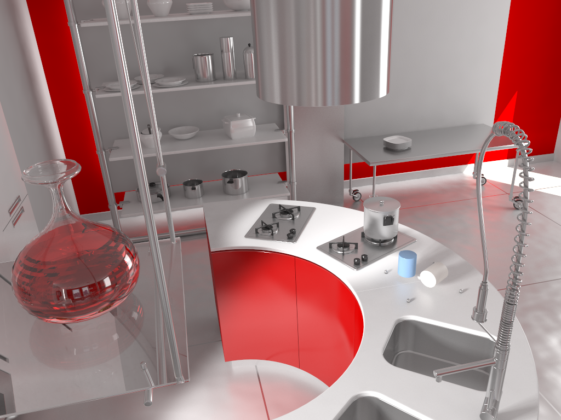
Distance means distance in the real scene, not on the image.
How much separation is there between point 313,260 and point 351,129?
272 cm

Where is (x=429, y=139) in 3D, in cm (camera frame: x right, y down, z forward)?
(145, -68, 470)

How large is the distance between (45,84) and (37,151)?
839 mm

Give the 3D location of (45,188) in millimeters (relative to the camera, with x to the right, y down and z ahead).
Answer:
(-1885, -169, 3892)

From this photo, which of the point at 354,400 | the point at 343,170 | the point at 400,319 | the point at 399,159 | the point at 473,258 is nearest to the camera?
the point at 354,400

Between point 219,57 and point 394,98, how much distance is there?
1.77 metres

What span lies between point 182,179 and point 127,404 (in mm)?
2398

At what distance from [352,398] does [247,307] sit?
1.21m

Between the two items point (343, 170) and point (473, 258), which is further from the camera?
point (343, 170)

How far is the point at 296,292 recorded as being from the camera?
2606mm

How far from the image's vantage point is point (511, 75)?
5.34 meters

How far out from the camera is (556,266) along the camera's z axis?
12.6 feet

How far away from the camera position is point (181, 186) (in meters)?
4.65

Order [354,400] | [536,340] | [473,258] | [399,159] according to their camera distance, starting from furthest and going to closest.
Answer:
[399,159] > [473,258] > [536,340] > [354,400]

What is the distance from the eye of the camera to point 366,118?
16.0ft

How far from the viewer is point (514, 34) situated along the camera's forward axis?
5153 millimetres

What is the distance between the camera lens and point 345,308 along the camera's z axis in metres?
2.30

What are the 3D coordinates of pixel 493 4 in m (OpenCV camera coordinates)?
(2.05, -1.98, 4.66)

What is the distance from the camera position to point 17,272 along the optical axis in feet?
2.61

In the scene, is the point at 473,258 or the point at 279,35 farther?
the point at 473,258

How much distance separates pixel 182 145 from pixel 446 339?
9.35 feet

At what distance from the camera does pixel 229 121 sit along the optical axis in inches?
163

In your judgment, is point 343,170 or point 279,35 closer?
point 279,35
